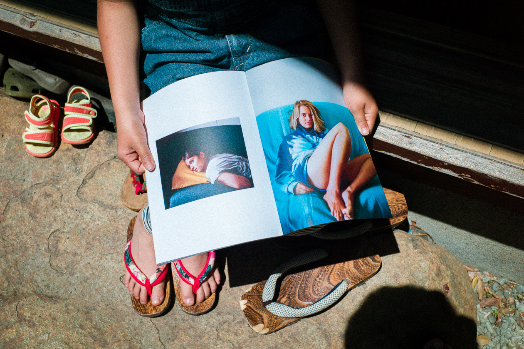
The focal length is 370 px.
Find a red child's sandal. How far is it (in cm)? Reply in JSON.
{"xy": [42, 126], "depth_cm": 99.3}
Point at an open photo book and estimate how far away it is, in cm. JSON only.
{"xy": [254, 158], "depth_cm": 57.0}
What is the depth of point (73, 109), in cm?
98.5
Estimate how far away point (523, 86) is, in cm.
69.9
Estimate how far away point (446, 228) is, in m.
0.95
